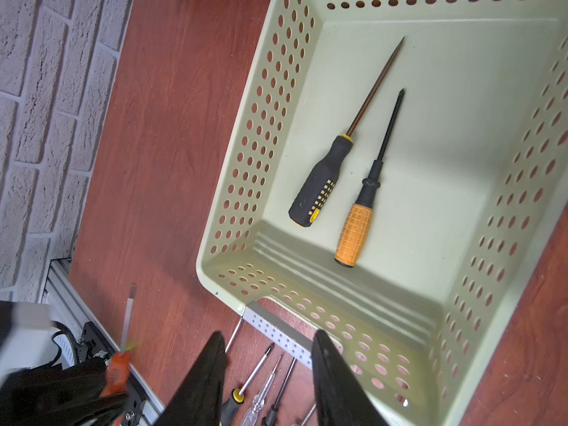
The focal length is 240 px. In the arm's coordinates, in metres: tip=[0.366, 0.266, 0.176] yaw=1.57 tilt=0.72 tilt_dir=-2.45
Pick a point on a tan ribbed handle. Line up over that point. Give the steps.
Tan ribbed handle: pixel (356, 227)
Going straight down, the gripper lands at: (353, 277)
Offset right in the picture: about 0.007 m
Offset up in the picture: about 0.046 m
Picture right, in the arm's axes = (cos(yaw), sin(yaw)) = (cos(1.57), sin(1.57)) = (0.001, 1.000)
Picture up, in the arm's axes = (-sin(yaw), cos(yaw)) = (-1.000, 0.001)
Move = offset right * picture right + offset up * picture up = 0.007 * (0.001, 1.000) + 0.046 * (-1.000, 0.001) = (-0.046, 0.007) m
Goal = tip + move = (0.366, 0.266) + (-0.046, 0.007) = (0.320, 0.273) m
Length of the move = sqrt((-0.046)^2 + 0.007^2) = 0.047 m
Lined up to begin with (within 0.02 m)? 0.047 >= 0.02, so no
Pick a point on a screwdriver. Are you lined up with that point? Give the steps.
Screwdriver: pixel (316, 190)
Going straight down, the gripper lands at: (353, 277)
Offset right in the picture: about -0.031 m
Offset up in the picture: about 0.080 m
Picture right, in the arm's axes = (cos(yaw), sin(yaw)) = (cos(1.57), sin(1.57)) = (0.001, 1.000)
Picture up, in the arm's axes = (-sin(yaw), cos(yaw)) = (-1.000, 0.001)
Move = offset right * picture right + offset up * picture up = -0.031 * (0.001, 1.000) + 0.080 * (-1.000, 0.001) = (-0.080, -0.031) m
Goal = tip + move = (0.366, 0.266) + (-0.080, -0.031) = (0.286, 0.235) m
Length of the move = sqrt((-0.080)^2 + (-0.031)^2) = 0.086 m
Lined up (within 0.02 m)? 0.086 >= 0.02, so no
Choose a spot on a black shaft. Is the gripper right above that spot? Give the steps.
Black shaft: pixel (401, 95)
Going straight down, the gripper lands at: (353, 277)
Offset right in the picture: about 0.046 m
Offset up in the picture: about 0.159 m
Picture right, in the arm's axes = (cos(yaw), sin(yaw)) = (cos(1.57), sin(1.57)) = (0.001, 1.000)
Picture up, in the arm's axes = (-sin(yaw), cos(yaw)) = (-1.000, 0.001)
Move = offset right * picture right + offset up * picture up = 0.046 * (0.001, 1.000) + 0.159 * (-1.000, 0.001) = (-0.159, 0.046) m
Goal = tip + move = (0.366, 0.266) + (-0.159, 0.046) = (0.207, 0.312) m
Length of the move = sqrt((-0.159)^2 + 0.046^2) = 0.166 m
Lined up (within 0.02 m)? 0.166 >= 0.02, so no
